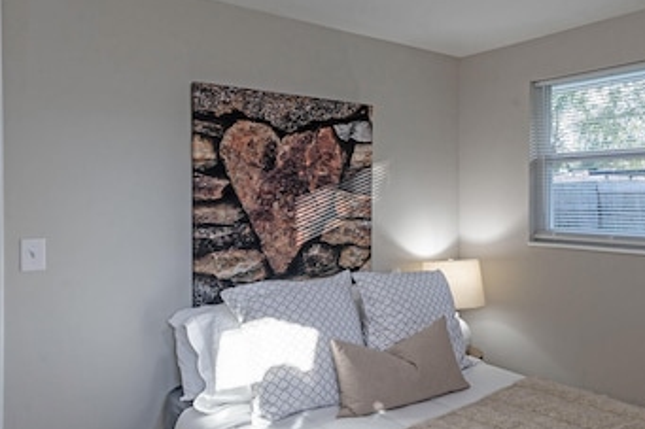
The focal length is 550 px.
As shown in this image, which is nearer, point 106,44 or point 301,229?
point 106,44

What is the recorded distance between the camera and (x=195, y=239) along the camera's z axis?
2666mm

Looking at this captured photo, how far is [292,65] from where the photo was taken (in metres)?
2.97

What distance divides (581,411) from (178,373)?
68.7 inches

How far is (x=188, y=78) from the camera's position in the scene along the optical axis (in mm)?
2650

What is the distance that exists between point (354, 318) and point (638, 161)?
1694mm

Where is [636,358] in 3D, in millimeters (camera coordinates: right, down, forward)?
(1605, 733, 2693)

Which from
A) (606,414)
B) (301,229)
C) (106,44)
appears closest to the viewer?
(606,414)

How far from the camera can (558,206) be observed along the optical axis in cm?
316

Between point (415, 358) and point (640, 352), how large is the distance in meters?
1.26

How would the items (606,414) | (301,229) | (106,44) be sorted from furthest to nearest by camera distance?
(301,229)
(106,44)
(606,414)

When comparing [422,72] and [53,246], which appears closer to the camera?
[53,246]

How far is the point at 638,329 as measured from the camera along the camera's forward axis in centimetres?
268

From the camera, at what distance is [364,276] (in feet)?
8.90

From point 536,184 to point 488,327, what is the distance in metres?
0.95

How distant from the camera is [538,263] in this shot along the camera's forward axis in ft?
10.3

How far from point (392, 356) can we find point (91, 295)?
1296 mm

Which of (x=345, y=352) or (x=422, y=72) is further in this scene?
(x=422, y=72)

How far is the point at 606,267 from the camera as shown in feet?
9.22

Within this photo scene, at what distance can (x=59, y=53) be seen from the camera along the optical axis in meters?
2.35

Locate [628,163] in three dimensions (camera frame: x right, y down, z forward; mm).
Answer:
(1628, -271, 2796)

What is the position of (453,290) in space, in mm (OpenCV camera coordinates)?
(781, 447, 3219)

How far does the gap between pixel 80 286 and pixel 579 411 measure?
6.84 feet
